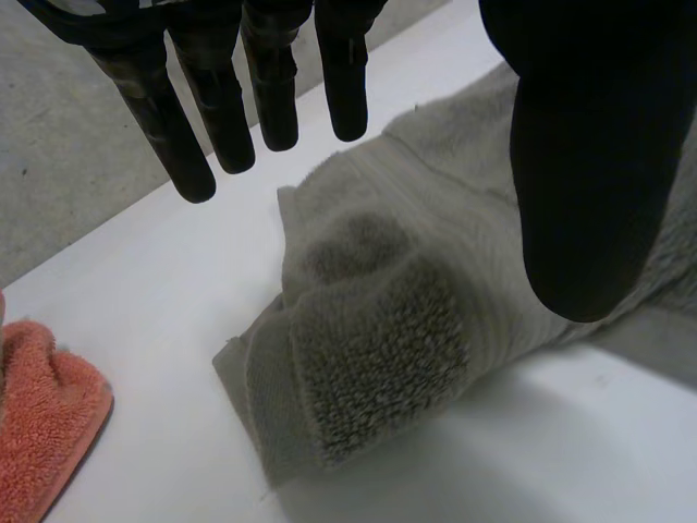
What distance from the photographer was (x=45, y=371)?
219 millimetres

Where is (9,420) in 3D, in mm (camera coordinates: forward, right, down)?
(196, -157, 71)

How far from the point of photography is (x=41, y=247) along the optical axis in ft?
1.793

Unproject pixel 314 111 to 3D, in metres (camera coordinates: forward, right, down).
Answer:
(0.560, -0.046, -0.201)

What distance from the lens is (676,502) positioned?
0.129 m

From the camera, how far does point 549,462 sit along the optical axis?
0.149 metres

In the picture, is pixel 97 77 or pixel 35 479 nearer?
pixel 35 479

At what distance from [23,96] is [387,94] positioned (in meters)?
0.424

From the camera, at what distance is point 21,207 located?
1.717 ft

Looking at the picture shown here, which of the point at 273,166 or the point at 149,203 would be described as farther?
the point at 149,203

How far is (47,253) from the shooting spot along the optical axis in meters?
0.550

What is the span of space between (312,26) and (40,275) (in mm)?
519

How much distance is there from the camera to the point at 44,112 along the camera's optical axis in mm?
511

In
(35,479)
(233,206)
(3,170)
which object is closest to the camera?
(35,479)

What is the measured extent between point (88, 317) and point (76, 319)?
1.8 cm

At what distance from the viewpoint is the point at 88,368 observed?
24.0 centimetres

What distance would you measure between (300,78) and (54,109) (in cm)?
34.1

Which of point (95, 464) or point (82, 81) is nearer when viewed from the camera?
point (95, 464)

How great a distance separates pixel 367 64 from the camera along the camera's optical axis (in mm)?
651

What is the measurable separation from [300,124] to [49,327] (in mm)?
344

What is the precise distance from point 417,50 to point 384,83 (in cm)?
11.1

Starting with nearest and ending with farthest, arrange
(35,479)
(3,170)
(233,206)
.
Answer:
(35,479), (233,206), (3,170)

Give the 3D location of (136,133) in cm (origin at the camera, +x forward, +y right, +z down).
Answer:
(57.1, -28.6, -17.7)
